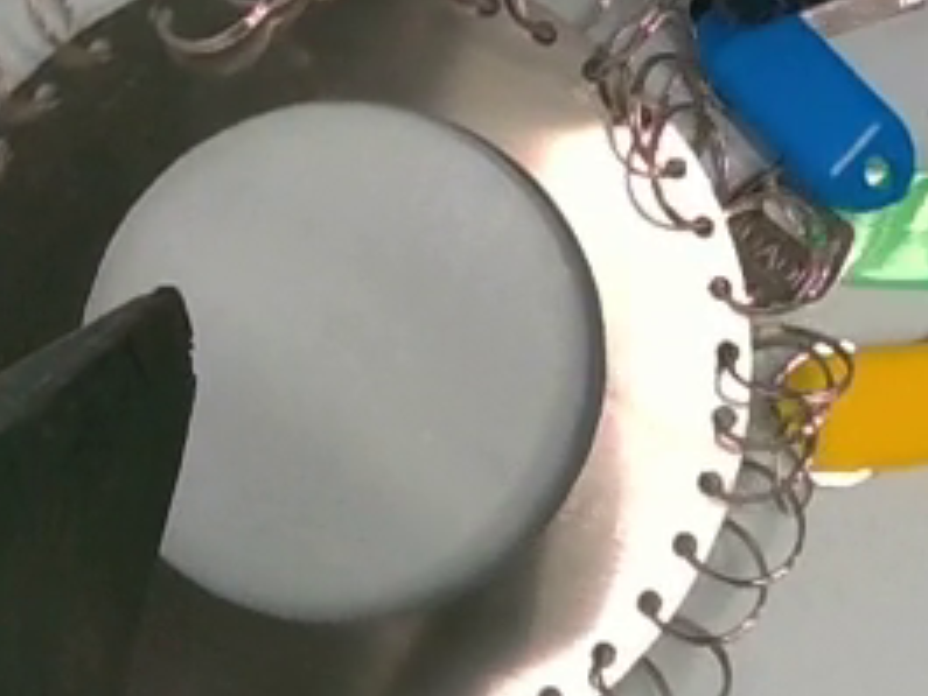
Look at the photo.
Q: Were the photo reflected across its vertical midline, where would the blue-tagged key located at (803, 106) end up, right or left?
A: left
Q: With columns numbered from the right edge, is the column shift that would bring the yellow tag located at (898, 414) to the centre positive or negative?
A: positive
